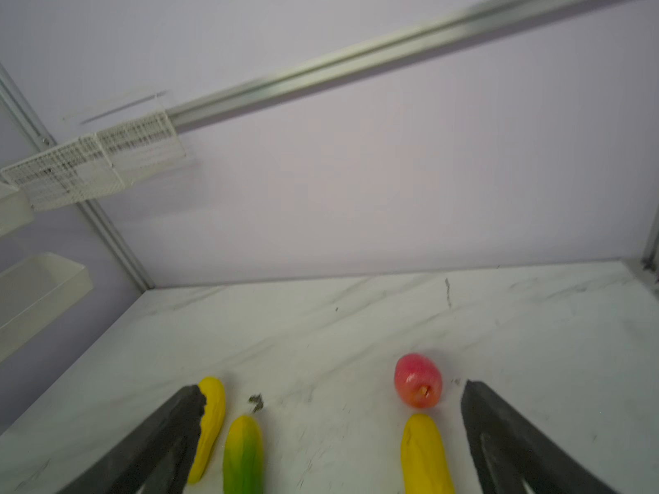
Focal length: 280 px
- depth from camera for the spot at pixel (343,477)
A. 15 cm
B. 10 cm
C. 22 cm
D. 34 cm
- D.
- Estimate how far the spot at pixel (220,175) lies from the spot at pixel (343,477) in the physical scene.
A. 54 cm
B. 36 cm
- A.
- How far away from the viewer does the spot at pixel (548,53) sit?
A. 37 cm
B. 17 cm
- A.
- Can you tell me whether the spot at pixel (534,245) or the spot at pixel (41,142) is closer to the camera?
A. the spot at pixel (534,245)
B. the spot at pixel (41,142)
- A.
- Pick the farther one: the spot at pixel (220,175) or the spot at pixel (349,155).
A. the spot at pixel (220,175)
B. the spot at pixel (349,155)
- A.
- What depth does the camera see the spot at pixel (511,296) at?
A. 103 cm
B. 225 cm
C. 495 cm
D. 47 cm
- D.
